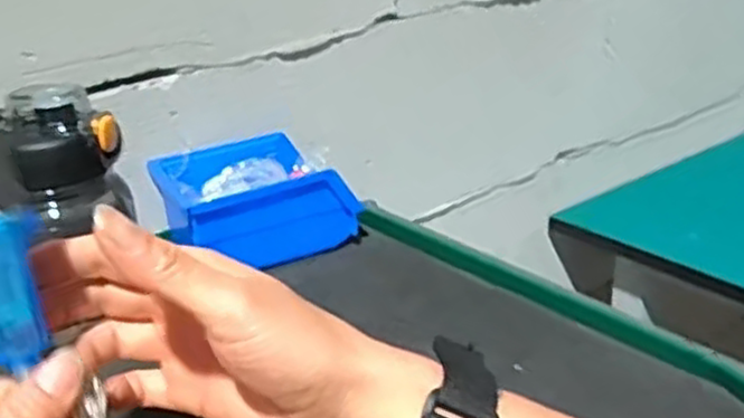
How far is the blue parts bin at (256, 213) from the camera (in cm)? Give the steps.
Opposite edges: (169, 228), (350, 189)
Physical size ≈ 14.7 cm
Size in pixels = sqrt((350 - 169)^2 + (228 - 189)^2) = 185 px
Focal length ≈ 820 px
Depth = focal length * physical size / size in pixels = 820 * 14.7 / 185 = 65.2 cm
